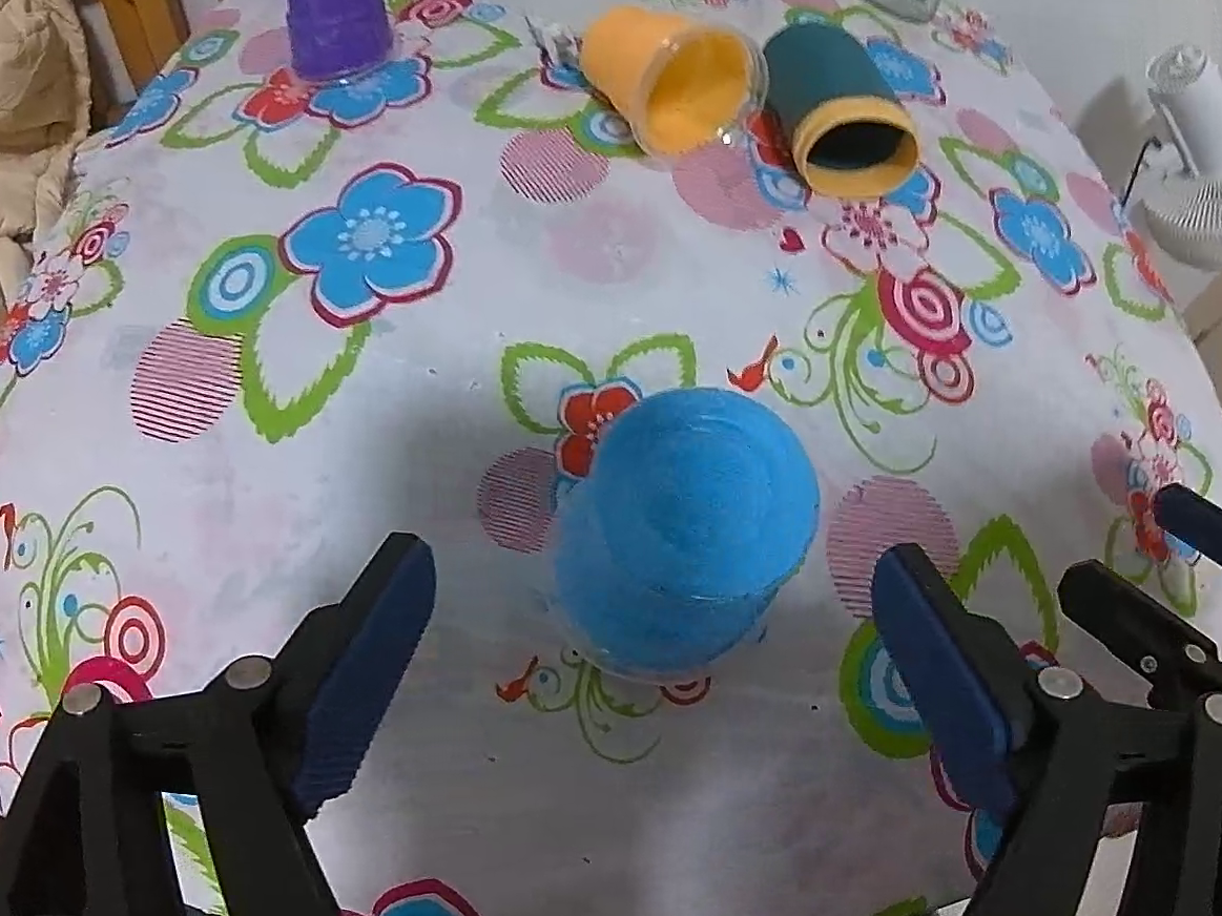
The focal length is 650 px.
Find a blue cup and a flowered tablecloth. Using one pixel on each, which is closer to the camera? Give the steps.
Blue cup: pixel (689, 528), depth ~ 13.6 cm
Flowered tablecloth: pixel (432, 434), depth ~ 22.4 cm
Depths: 13.6 < 22.4
Closer: blue cup
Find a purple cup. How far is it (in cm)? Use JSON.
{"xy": [334, 5], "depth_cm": 28.7}
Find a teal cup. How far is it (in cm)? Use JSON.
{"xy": [836, 108], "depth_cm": 28.1}
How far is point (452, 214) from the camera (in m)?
0.28
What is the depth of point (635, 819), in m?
0.16
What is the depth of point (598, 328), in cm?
25.8
